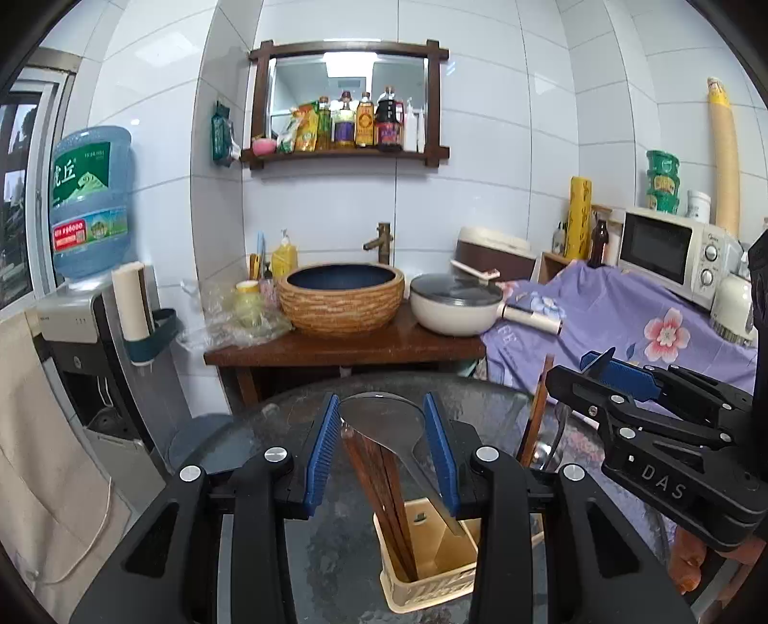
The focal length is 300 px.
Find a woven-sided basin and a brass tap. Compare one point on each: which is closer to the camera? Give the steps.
Woven-sided basin: at (345, 297), depth ≈ 73.2 cm
Brass tap: at (385, 237), depth ≈ 101.6 cm
Compare the depths: 73.2 < 101.6
Answer: woven-sided basin
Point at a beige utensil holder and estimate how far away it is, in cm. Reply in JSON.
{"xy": [446, 558], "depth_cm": 22.9}
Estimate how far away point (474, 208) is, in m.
1.098
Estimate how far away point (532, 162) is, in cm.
103.1
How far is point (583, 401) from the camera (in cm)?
11.4
